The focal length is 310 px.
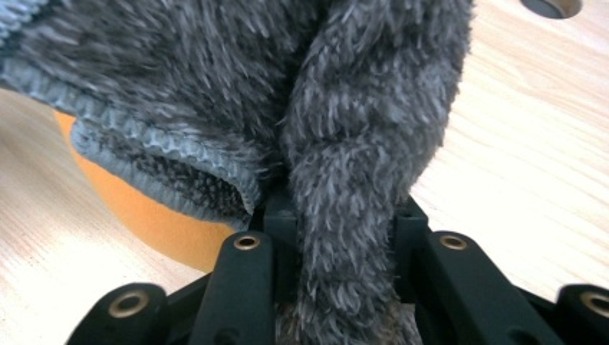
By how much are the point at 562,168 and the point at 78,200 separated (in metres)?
0.294

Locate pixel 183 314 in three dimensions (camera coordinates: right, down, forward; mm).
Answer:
(-25, 29, 65)

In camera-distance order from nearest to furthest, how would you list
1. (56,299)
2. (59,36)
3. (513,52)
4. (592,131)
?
(59,36), (56,299), (592,131), (513,52)

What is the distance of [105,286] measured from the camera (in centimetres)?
16.3

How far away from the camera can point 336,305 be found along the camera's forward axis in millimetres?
74

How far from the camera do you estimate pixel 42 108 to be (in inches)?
8.13

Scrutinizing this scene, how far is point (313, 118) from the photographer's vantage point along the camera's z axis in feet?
0.248

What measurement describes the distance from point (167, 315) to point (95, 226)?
5.76 inches

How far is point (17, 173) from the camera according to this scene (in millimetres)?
188

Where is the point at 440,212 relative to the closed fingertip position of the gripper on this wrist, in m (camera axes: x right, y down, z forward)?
(0.071, 0.014, 0.069)

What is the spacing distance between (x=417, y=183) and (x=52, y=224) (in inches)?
8.36

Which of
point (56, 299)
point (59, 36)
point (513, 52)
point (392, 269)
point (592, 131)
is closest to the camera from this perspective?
point (59, 36)

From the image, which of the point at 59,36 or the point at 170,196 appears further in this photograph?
the point at 170,196

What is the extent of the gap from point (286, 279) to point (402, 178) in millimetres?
39

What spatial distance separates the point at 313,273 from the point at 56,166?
0.637 ft

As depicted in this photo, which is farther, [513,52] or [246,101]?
[513,52]

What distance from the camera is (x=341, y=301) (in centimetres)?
7.4

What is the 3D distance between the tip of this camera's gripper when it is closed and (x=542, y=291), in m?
0.140

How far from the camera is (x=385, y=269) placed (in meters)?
0.077

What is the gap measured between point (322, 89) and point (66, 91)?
5.3cm

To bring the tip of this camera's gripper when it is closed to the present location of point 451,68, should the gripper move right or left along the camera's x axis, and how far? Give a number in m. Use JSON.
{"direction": "right", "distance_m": 0.025}

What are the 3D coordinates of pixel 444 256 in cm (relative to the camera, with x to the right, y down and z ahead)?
(3.1, 1.8, 6.8)

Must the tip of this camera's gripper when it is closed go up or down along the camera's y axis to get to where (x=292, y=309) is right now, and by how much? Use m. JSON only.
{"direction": "down", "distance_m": 0.026}

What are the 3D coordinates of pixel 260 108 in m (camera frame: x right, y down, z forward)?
(-0.011, -0.017, 0.083)

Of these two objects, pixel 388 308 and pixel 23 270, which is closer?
pixel 388 308

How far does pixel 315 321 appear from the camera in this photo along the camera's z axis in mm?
75

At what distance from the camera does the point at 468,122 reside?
8.05 inches
